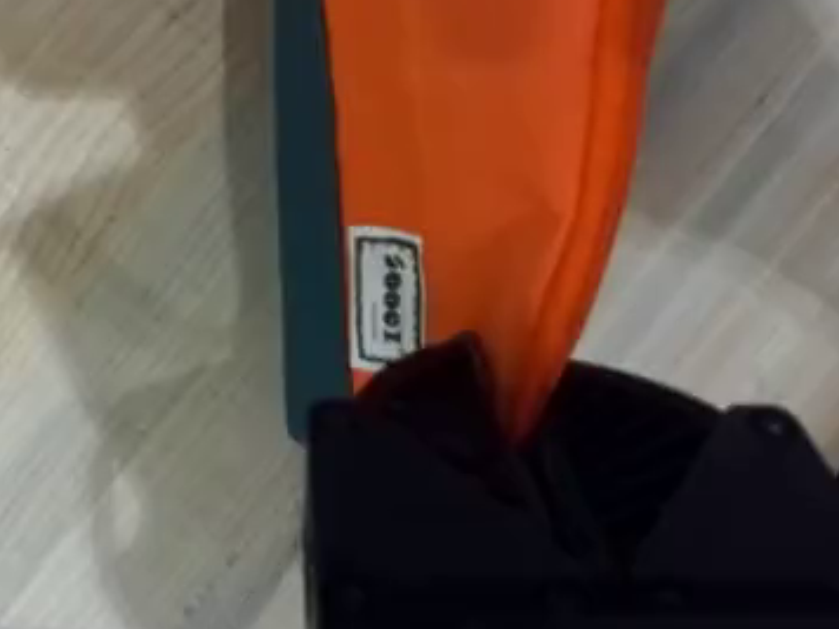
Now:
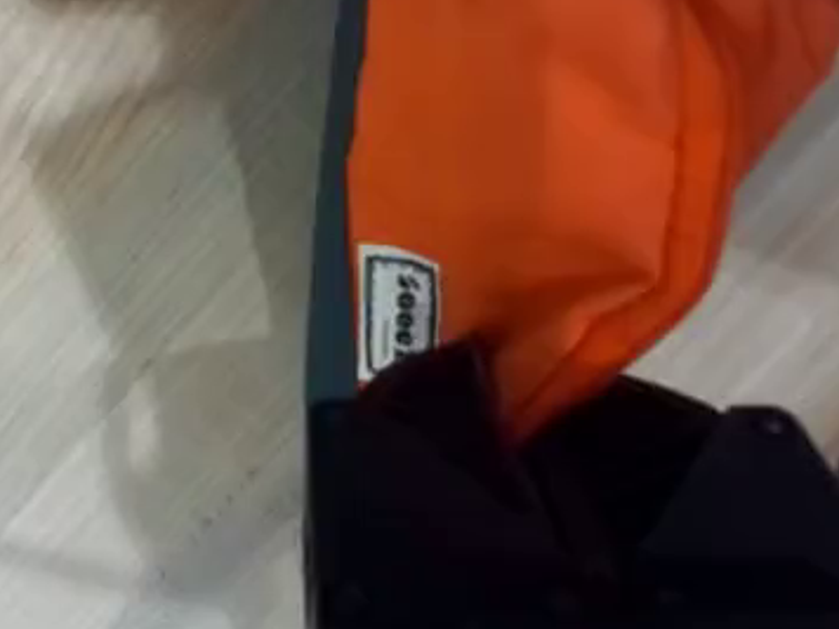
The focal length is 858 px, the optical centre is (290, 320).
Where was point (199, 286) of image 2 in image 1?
[172, 382]
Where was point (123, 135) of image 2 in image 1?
[96, 247]
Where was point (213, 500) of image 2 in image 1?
[196, 588]
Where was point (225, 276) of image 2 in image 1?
[197, 372]
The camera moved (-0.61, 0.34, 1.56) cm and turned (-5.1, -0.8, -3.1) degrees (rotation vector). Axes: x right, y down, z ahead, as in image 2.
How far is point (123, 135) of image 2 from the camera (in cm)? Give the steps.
Same point in image 1: (96, 247)
Lens distortion: small
Without the rotation = (96, 247) rotated by (5.1, 0.8, 3.1) degrees = (113, 159)
Disparity in y = 159 - 135 = 24 px
Pixels from centre = 159 - 320 = -161 px
Depth = (focal length × move down - pixels from centre × move ahead) / disparity = (858 × 0.34 - (-161) × 1.56) / 24 = (291.72 - (-251.16)) / 24 = 542.88 / 24 = 22.6 cm
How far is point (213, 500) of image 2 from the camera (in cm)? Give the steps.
Same point in image 1: (196, 588)
Lens distortion: small
Without the rotation = (196, 588) rotated by (5.1, 0.8, 3.1) degrees = (198, 501)
Disparity in x = 198 - 213 = -15 px
Pixels from centre = 198 - 290 = -92 px
Depth = (focal length × move right - pixels from centre × move ahead) / disparity = (858 × (-0.61) - (-92) × 1.56) / (-15) = (-523.38 - (-143.52)) / (-15) = -379.86 / (-15) = 25.3 cm
